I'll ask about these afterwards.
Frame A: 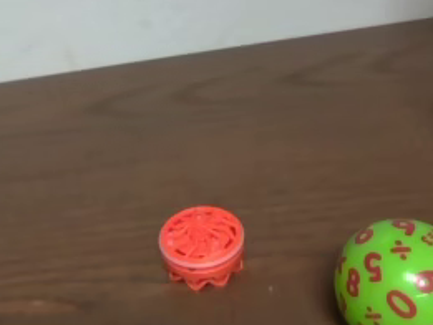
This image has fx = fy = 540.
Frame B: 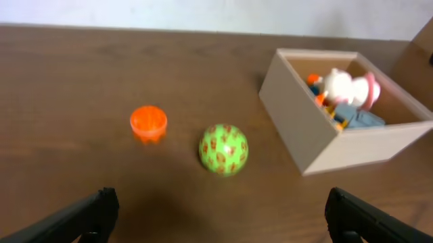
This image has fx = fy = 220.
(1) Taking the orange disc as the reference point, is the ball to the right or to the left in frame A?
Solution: right
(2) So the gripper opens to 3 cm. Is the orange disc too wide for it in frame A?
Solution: yes
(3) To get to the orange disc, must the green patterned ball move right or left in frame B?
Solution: left
